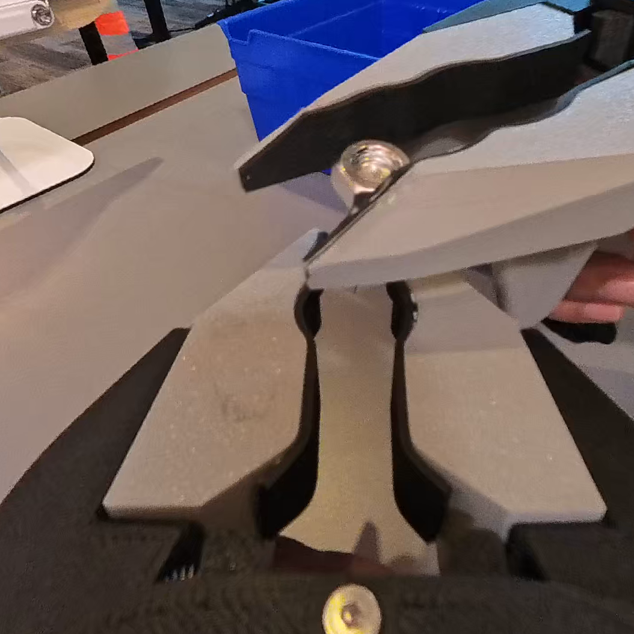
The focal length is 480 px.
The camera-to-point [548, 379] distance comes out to 8cm.
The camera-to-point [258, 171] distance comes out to 11cm.
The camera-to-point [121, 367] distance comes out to 26cm.
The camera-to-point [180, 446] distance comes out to 8cm.
